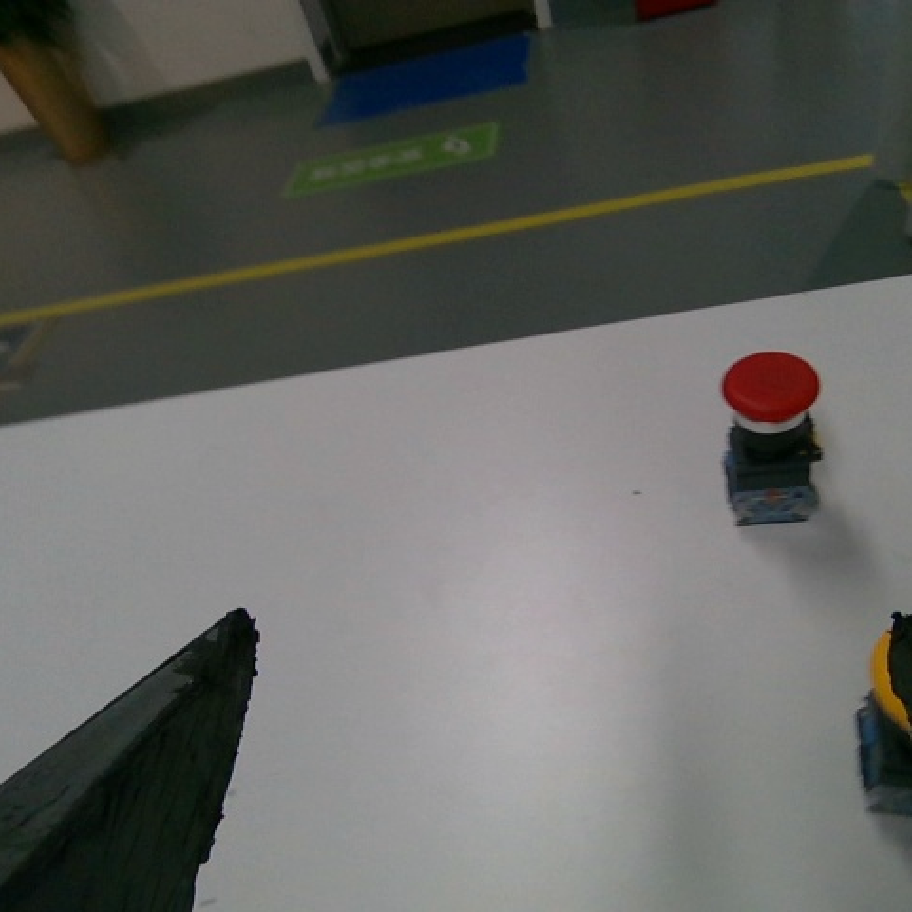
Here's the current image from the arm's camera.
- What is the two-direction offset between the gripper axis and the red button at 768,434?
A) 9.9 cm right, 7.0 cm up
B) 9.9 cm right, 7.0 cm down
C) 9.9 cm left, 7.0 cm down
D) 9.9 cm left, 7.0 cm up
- B
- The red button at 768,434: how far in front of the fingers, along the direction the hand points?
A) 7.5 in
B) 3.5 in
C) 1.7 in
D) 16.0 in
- A
